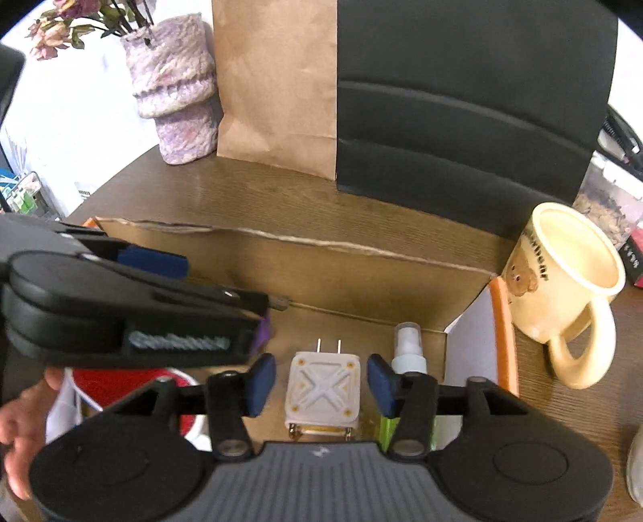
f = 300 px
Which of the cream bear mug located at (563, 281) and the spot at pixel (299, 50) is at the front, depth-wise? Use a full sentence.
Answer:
Between the cream bear mug located at (563, 281) and the spot at pixel (299, 50), the lens is nearest to the cream bear mug located at (563, 281).
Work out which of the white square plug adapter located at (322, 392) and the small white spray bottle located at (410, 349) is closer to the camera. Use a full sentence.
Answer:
Weighing the white square plug adapter located at (322, 392) against the small white spray bottle located at (410, 349) for camera distance, the nearer is the white square plug adapter.
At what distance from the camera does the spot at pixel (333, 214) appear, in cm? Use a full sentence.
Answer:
The camera is separated from the spot at pixel (333, 214) by 30.5 centimetres.
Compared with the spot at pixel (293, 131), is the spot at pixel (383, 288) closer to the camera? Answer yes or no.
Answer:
yes
